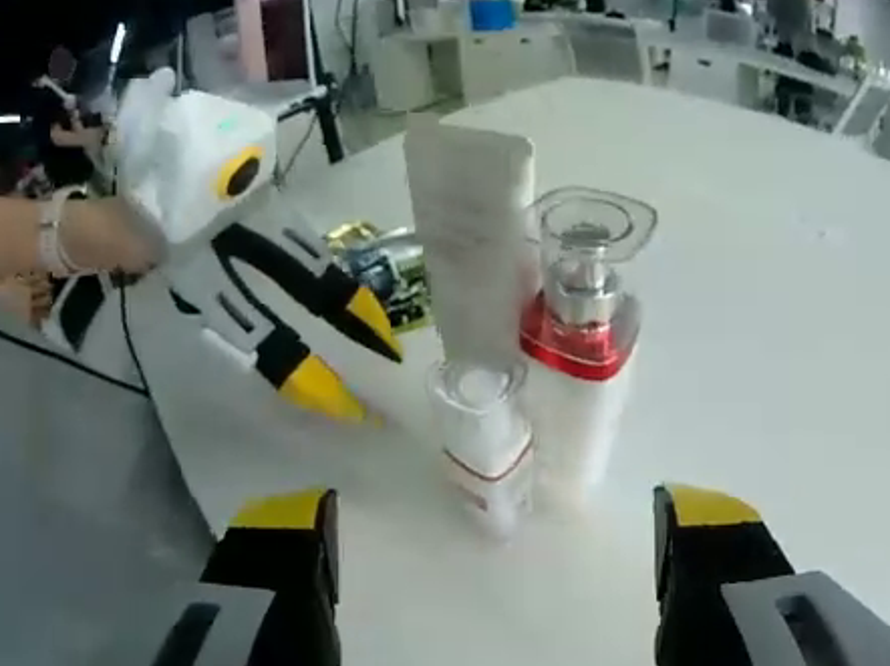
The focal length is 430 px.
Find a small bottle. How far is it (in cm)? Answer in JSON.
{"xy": [580, 322], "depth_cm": 13.4}
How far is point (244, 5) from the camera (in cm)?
57.5
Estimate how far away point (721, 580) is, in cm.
6.0
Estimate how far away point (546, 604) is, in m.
0.175
